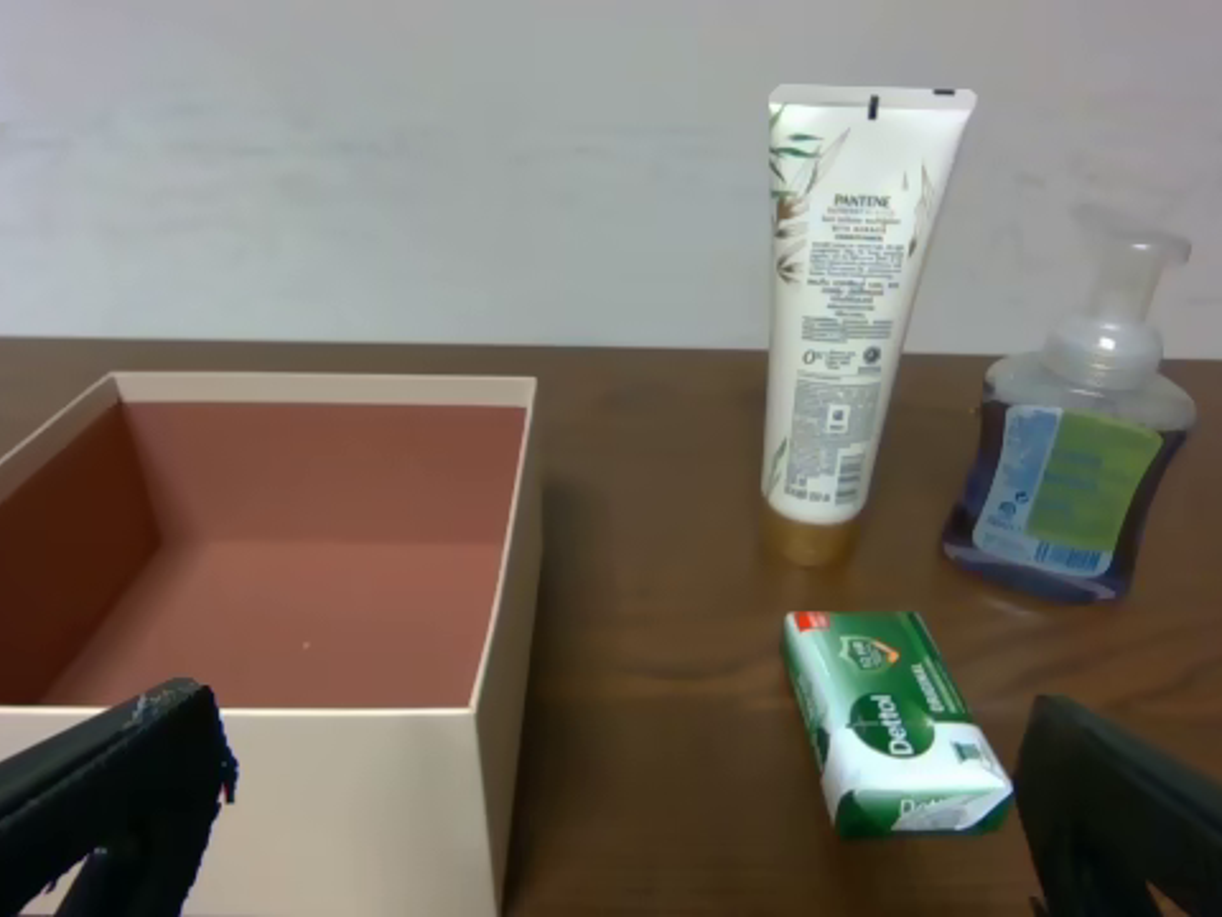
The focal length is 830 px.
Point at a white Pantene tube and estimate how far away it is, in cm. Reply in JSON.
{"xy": [861, 141], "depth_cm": 31.5}
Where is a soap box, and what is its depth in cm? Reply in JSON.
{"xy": [912, 778], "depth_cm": 26.2}
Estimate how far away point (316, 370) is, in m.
0.579
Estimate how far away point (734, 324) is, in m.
0.619
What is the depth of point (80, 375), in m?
0.562
